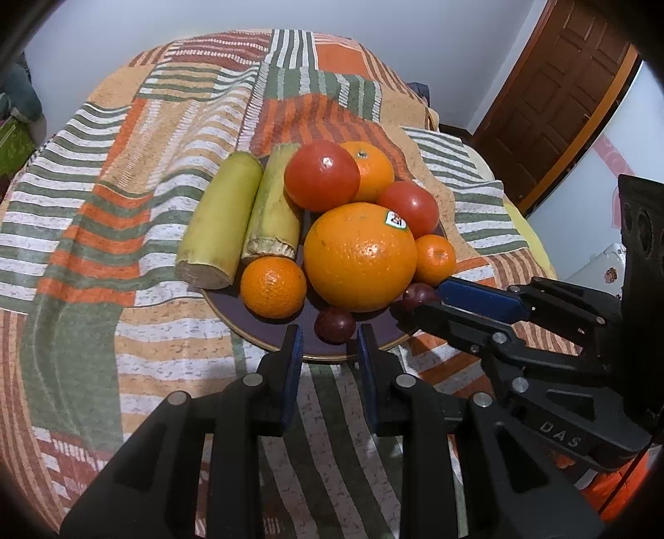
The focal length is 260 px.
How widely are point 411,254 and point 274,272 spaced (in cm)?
7.5

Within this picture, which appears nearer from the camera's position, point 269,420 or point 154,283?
point 269,420

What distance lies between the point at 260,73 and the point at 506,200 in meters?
0.441

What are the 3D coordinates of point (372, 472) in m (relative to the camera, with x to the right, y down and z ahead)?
(0.022, 0.114, 0.106)

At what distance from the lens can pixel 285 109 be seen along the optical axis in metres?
0.264

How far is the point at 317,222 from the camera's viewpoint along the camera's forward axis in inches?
5.56

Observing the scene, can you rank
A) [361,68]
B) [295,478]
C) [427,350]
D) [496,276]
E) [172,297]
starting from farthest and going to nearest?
[361,68], [496,276], [427,350], [172,297], [295,478]

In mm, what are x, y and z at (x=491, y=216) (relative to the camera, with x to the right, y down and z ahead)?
(201, -65, 275)

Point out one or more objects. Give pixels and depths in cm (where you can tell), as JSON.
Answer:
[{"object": "large orange", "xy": [360, 257], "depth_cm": 12.4}, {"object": "striped patchwork cloth", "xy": [83, 257]}, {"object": "wooden door", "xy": [560, 95]}, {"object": "dark plate", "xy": [233, 309], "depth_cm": 13.8}]

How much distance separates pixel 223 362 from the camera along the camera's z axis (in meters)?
0.128

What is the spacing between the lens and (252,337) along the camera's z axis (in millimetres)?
128

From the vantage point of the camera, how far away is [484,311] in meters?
0.128

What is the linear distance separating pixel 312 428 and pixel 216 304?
0.288 ft

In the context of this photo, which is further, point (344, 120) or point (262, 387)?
point (344, 120)

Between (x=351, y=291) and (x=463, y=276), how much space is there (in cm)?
11.8

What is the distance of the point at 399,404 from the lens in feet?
0.230

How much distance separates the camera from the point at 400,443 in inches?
4.63

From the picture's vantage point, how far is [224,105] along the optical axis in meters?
0.234
